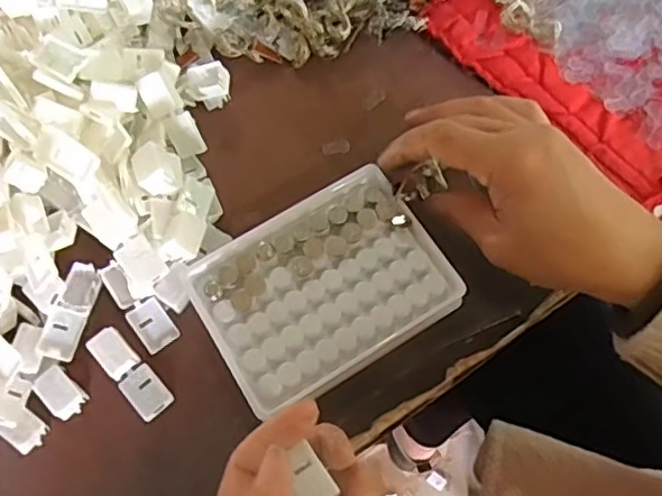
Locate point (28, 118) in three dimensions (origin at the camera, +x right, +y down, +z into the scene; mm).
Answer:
(-161, -69, 344)

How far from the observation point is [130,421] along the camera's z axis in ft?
1.160

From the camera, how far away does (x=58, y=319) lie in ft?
1.171

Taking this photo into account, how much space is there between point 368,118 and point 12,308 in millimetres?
242

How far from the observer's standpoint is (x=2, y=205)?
1.113ft

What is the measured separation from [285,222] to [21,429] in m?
0.178

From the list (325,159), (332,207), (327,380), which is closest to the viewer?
(327,380)

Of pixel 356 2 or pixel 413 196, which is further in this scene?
pixel 356 2

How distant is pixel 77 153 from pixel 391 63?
0.692 ft

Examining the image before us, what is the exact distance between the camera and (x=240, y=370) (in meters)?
0.338

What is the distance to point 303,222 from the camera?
365 millimetres

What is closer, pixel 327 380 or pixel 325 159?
pixel 327 380

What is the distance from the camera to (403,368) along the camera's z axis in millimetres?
359

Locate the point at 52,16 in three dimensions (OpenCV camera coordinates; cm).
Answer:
(-15.8, -13.2, 36.7)

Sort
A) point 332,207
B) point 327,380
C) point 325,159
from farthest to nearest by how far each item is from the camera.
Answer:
point 325,159 > point 332,207 > point 327,380

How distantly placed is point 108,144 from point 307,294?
14.1cm

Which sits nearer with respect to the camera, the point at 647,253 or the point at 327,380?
the point at 647,253

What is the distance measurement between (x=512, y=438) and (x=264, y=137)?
0.843 ft

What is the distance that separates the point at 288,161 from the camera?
41.5 cm

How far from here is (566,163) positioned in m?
0.304

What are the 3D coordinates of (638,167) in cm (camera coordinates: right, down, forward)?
(18.9, -4.9, 39.6)

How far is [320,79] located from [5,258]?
22.4cm

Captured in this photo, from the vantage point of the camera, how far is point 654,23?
43.2 cm
